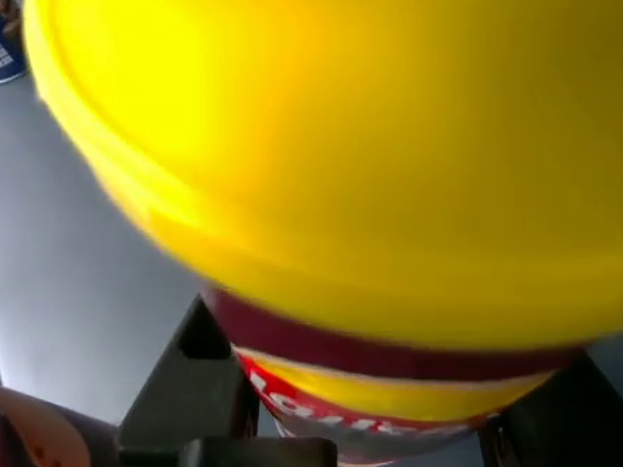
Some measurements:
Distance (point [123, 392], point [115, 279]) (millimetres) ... 68
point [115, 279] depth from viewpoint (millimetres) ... 276
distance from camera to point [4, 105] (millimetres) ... 362
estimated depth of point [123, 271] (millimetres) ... 278
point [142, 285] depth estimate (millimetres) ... 272
